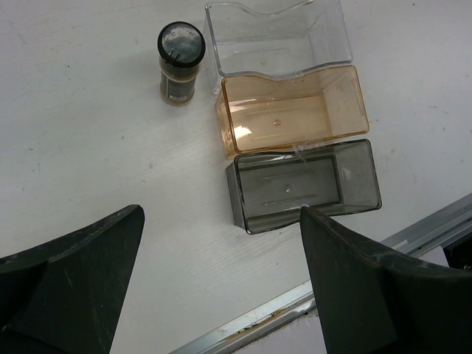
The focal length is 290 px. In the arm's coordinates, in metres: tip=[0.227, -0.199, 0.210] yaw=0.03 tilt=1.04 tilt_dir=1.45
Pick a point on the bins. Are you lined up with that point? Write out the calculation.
Bins: pixel (284, 110)
Going straight down, the gripper lands at: (184, 216)
Error right in the picture: about 0.124 m
Error up in the picture: about 0.135 m
Picture right, in the arm's axes = (cos(yaw), sin(yaw)) = (cos(0.03), sin(0.03)) = (1.000, 0.030)
Picture up, in the arm's axes = (-sin(yaw), cos(yaw)) = (-0.030, 1.000)
Move = error right * picture right + error up * picture up = 0.124 * (1.000, 0.030) + 0.135 * (-0.030, 1.000) = (0.120, 0.139) m
Goal = tip + move = (0.227, -0.199) + (0.120, 0.139) = (0.347, -0.060) m
Distance to move = sqrt(0.120^2 + 0.139^2) = 0.184 m
Lined up (within 0.02 m)? 0.184 >= 0.02, so no
